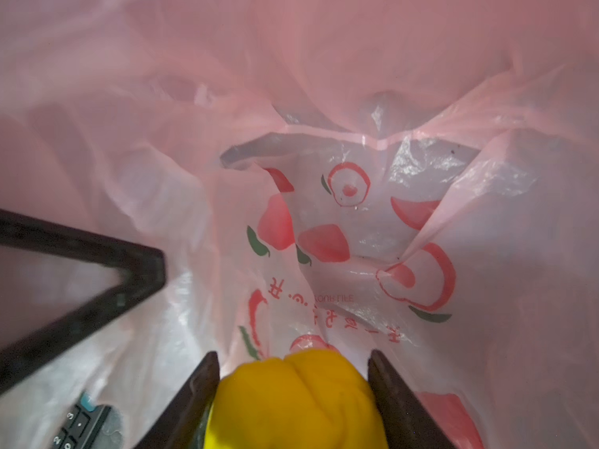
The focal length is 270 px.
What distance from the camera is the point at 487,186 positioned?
13.4cm

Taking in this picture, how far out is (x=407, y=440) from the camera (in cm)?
6.7

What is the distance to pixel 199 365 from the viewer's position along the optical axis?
0.086 metres

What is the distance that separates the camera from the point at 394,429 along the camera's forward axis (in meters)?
0.074

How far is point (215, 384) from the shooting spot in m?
0.091

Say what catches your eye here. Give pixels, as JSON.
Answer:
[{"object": "lumpy yellow plastic fruit", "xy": [297, 406]}]

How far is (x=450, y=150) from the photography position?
0.480 ft

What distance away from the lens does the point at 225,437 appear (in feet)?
0.238

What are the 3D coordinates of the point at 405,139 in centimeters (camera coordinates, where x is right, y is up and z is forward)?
(6.2, 4.7, 15.8)

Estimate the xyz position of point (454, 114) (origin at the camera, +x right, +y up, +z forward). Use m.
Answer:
(0.078, 0.052, 0.137)

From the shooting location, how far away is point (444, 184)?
6.00 inches
